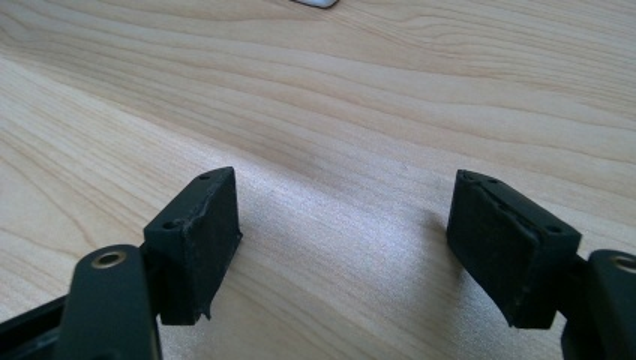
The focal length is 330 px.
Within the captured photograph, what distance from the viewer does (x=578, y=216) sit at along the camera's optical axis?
108 millimetres

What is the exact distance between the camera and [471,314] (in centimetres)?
9.4

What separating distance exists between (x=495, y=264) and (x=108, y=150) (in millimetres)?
129

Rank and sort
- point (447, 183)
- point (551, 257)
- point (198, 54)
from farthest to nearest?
point (198, 54) → point (447, 183) → point (551, 257)

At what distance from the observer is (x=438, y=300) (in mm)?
95

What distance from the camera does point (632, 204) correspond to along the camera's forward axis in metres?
0.110

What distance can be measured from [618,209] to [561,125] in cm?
3.6

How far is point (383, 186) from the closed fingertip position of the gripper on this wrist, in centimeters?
1.5

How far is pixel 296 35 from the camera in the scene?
15.0cm

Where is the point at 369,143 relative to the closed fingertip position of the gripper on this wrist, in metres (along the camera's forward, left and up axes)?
(0.009, -0.011, 0.020)

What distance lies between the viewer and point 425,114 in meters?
0.129

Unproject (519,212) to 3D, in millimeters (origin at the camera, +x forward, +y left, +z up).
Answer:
(68, -42, -7)

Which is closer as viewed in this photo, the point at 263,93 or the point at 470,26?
the point at 263,93

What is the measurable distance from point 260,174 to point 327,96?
44mm

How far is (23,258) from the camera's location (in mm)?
100

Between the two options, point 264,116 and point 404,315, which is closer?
point 404,315

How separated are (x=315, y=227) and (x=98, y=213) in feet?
0.238

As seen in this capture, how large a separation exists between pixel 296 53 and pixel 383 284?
0.104 meters

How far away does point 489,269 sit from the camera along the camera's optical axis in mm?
74

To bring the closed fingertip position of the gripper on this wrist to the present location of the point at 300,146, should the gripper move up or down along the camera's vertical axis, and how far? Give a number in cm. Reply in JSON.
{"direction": "up", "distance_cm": 1.9}

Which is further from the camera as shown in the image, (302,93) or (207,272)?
(302,93)

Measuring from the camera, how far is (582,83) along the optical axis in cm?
13.7

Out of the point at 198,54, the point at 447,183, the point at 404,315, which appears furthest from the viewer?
the point at 198,54

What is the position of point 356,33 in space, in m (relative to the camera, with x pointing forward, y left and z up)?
(0.151, -0.018, 0.068)

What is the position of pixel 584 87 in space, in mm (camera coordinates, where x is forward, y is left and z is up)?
(136, -112, 39)

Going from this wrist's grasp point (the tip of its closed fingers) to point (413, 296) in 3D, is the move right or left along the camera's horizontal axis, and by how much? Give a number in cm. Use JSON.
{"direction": "right", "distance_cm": 1.9}
